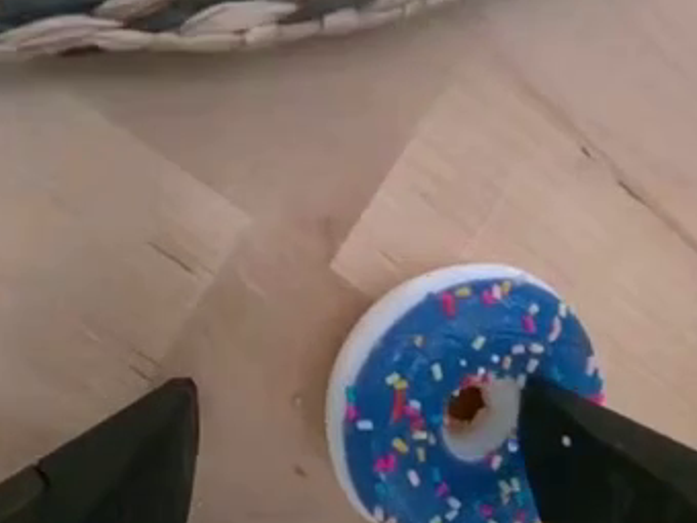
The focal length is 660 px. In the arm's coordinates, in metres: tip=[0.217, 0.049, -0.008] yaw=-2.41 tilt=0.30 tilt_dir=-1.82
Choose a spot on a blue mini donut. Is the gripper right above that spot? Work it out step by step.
Blue mini donut: pixel (472, 327)
Spot straight below the gripper: (373, 407)
Offset right in the picture ~ 0.015 m
Offset up in the picture ~ 0.014 m
Picture right, in the arm's axes = (cos(yaw), sin(yaw)) = (cos(-2.41), sin(-2.41)) = (-0.744, -0.668)
Picture up, in the arm's axes = (-sin(yaw), cos(yaw)) = (0.668, -0.744)
Move = offset right * picture right + offset up * picture up = 0.015 * (-0.744, -0.668) + 0.014 * (0.668, -0.744) = (-0.002, -0.020) m
Target = tip + move = (0.217, 0.049) + (-0.002, -0.020) = (0.215, 0.029) m
Length of the move = sqrt((-0.002)**2 + (-0.020)**2) = 0.02010 m
Lined up (within 0.02 m)? 0.02010 >= 0.02, so no
